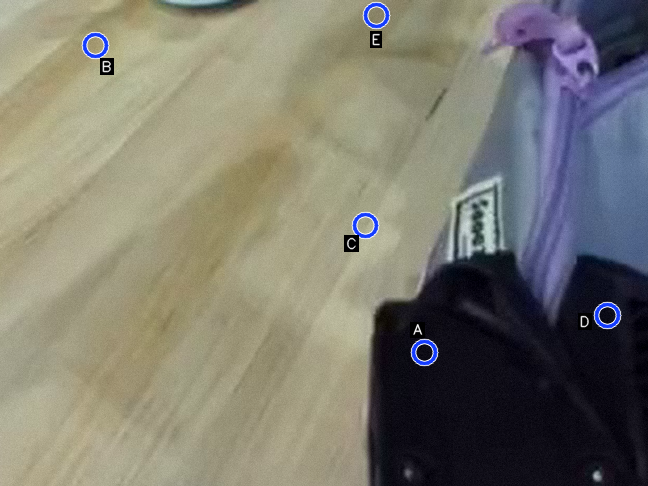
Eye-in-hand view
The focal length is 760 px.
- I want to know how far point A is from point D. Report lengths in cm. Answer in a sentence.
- In the real scene, point A and point D are separated by 3.7 centimetres, point to point.
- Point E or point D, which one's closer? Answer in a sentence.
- In this photo, of point D and point E, the one closer to the camera is point D.
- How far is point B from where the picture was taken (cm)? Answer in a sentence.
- From the viewpoint of this photo, point B is 45.3 centimetres away.
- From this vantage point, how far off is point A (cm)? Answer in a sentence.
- Point A lies at roughly 13.4 centimetres from the camera.
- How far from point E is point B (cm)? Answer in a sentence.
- Point B and point E are 16.7 centimetres apart.
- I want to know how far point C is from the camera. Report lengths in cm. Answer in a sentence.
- In camera coordinates, point C has a depth of 33.0 centimetres.
